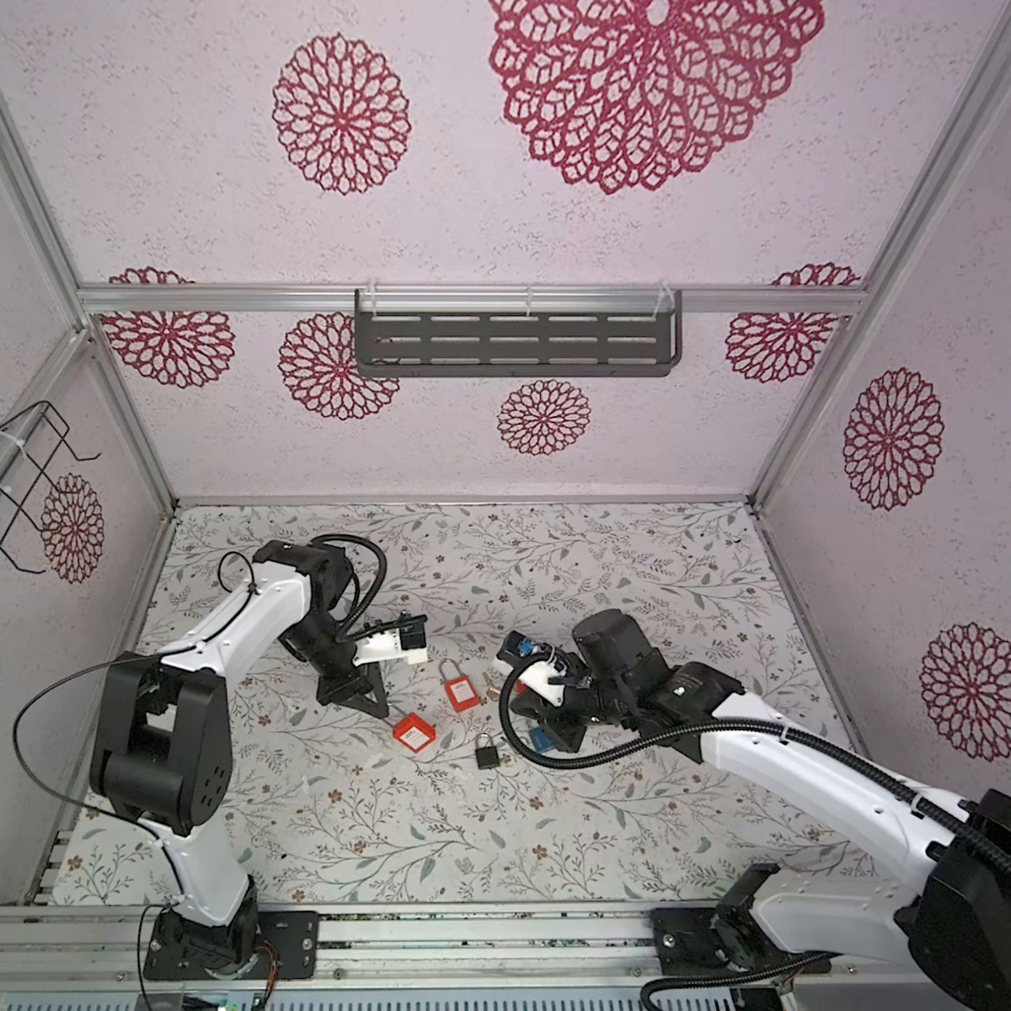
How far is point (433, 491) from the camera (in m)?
1.274
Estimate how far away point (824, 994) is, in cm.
73.4
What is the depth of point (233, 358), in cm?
103.7
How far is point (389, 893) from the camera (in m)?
0.799
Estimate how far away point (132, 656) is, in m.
0.502
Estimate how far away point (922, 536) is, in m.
0.883
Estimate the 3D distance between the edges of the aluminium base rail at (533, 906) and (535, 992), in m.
0.090
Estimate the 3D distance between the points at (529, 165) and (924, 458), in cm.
67.5
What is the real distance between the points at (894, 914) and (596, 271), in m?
0.844
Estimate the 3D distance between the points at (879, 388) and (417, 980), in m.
1.057
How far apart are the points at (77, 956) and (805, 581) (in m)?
1.271
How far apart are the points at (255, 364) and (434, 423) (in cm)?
32.3
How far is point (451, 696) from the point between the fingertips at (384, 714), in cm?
16.3
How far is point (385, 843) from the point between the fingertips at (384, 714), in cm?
17.6
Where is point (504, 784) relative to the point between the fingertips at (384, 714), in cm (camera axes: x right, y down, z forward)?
16.4, 11.6, 6.6
